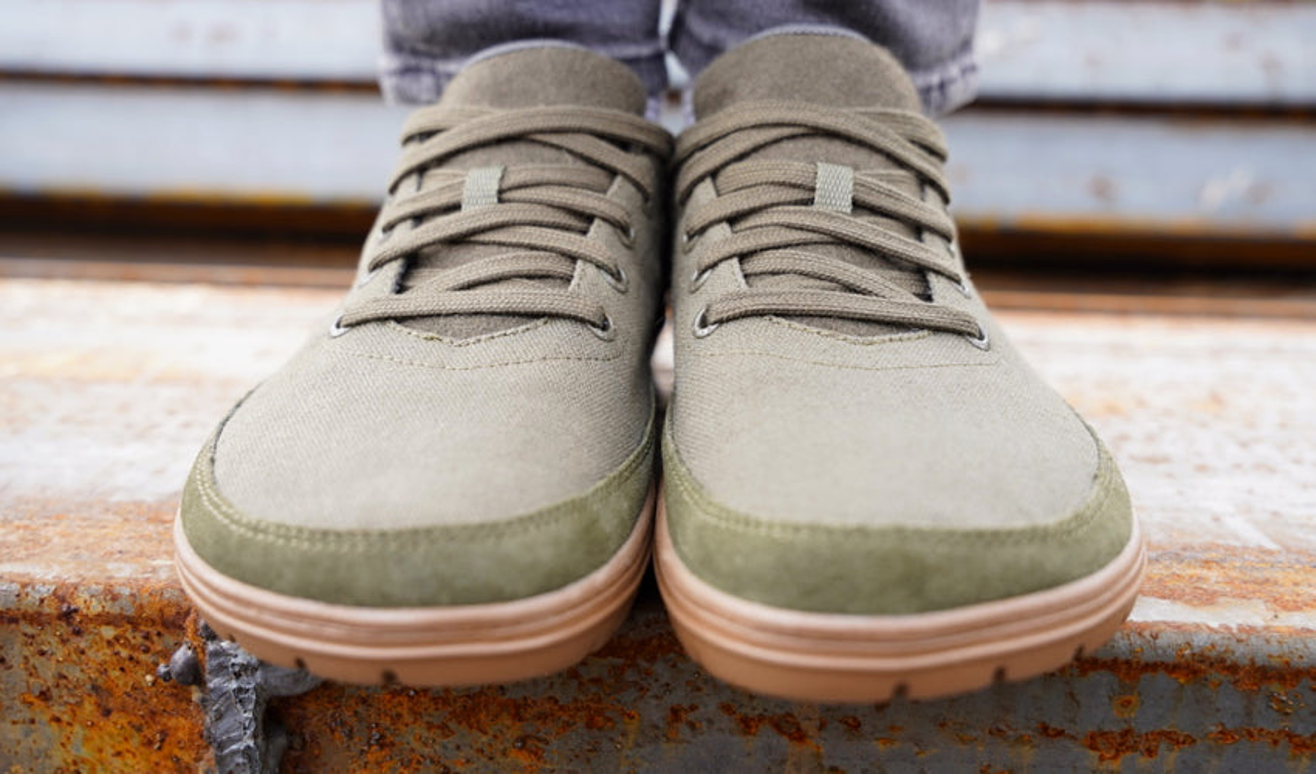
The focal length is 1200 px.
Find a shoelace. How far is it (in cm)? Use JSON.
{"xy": [511, 211], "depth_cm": 32.4}
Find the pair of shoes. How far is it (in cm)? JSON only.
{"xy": [764, 437], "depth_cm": 26.3}
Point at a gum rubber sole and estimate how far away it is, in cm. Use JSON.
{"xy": [895, 641], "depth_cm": 23.5}
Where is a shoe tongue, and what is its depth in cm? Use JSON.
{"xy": [824, 89], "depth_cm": 33.8}
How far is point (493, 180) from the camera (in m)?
0.330
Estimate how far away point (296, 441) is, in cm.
26.4
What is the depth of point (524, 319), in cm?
29.9
